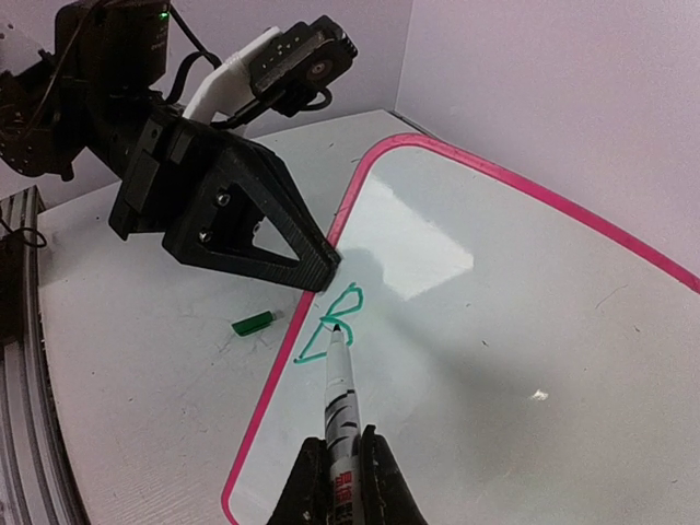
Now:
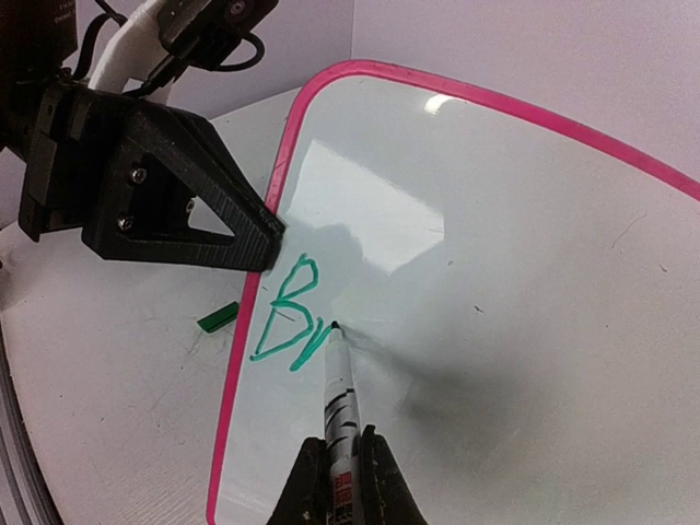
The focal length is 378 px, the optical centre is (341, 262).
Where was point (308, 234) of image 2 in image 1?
[359, 267]
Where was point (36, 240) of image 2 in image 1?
[124, 238]
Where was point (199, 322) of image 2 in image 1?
[233, 325]
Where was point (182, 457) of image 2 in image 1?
[202, 444]
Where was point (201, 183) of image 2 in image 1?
[277, 214]
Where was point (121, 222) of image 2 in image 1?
[203, 235]
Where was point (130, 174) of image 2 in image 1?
[217, 197]
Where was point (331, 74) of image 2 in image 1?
[394, 142]
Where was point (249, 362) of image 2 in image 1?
[293, 364]
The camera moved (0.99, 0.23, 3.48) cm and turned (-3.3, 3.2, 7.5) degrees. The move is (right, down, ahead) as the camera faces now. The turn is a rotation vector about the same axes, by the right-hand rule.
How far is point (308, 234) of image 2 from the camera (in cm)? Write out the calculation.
Same point in image 1: (359, 267)
Lens distortion: small
Without the rotation = (359, 267) rotated by (3.3, -3.2, -7.5) degrees = (337, 244)
Shift in x = 337 − 308 = 29 px
Pixels from centre = 337 − 341 = -4 px
Depth = (focal length × move right − pixels from centre × move ahead) / shift = (378 × 0.99 − (-4) × 3.48) / 29 = (374.22 − (-13.92)) / 29 = 388.14 / 29 = 13.4 cm
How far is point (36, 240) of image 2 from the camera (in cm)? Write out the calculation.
Same point in image 1: (124, 238)
Lens distortion: too large to triangulate
Depth by eye ≈ 12.0 cm
